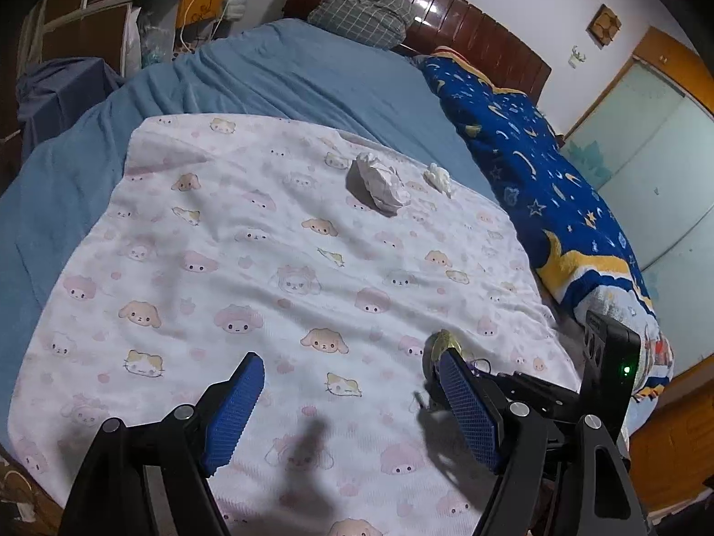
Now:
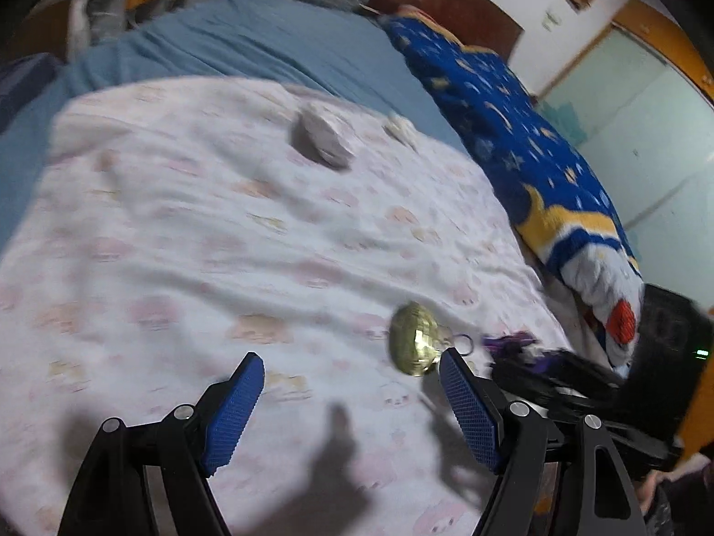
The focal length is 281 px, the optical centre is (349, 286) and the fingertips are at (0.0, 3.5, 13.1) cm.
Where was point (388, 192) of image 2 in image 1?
[427, 237]
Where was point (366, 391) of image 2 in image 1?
[404, 396]
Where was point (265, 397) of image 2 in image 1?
[327, 393]
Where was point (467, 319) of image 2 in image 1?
[488, 347]
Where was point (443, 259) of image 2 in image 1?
[470, 296]
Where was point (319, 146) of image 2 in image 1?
[372, 193]
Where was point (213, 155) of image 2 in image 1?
[282, 192]
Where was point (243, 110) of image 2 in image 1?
[306, 153]
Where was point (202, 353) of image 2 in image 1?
[281, 356]
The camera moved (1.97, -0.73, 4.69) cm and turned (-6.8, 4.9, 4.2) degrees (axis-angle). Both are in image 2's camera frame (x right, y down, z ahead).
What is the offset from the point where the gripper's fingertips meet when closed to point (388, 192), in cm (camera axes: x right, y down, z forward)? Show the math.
In image 1: (427, 237)
Lens distortion: too large to triangulate
Depth by eye ~ 26.8 cm
Right of the camera ~ 3.9 cm
Down from the camera ~ -9.3 cm
From the fingertips = (right, down, depth) - fingertips = (3.9, -9.3, 26.8) - (0.0, 3.5, 13.1) = (3.9, -12.8, 13.7) cm
Is that point where the fingertips would close? no
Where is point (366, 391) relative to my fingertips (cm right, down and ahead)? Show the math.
In image 1: (404, 396)
Lens distortion: too large to triangulate
Depth by eye ~ 16.4 cm
Right of the camera ~ 1.0 cm
Down from the camera ~ 6.5 cm
From the fingertips = (right, down, depth) - fingertips = (1.0, 6.5, 16.4) - (0.0, 3.5, 13.1) = (1.0, 3.0, 3.3) cm
Is that point where the fingertips would close? no
